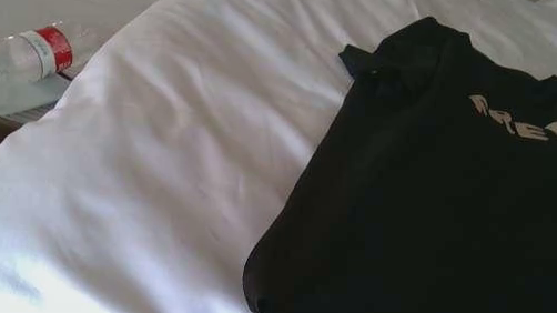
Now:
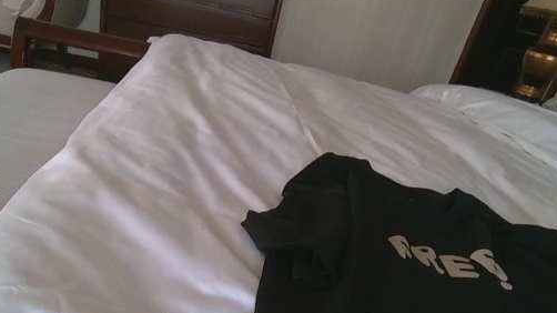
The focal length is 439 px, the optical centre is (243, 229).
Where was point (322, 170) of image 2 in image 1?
[420, 31]
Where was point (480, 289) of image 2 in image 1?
[547, 151]
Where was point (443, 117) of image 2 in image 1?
out of view
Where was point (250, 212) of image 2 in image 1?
[348, 46]
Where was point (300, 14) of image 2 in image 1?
out of view
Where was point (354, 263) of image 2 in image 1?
[433, 95]
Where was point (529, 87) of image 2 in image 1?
out of view
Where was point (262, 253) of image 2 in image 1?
[352, 77]
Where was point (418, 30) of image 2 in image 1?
out of view
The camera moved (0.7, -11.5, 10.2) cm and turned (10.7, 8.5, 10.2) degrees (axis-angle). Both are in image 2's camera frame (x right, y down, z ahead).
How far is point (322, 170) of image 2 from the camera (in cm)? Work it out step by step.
In image 1: (420, 31)
Lens distortion: small
Without the rotation = (420, 31) rotated by (-10.7, -8.5, -10.2) degrees = (313, 109)
Shift in y = 109 - 170 = -61 px
Pixels from centre = 109 - 229 = -120 px
Depth = (focal length * move down - pixels from centre * move ahead) / shift = (439 * (-11.5) - (-120) * 10.2) / (-61) = (-5048.5 - (-1224)) / (-61) = -3824.5 / (-61) = 62.7 cm
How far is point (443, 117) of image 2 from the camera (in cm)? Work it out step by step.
In image 1: out of view, so can't triangulate
Estimated depth: about 128.2 cm
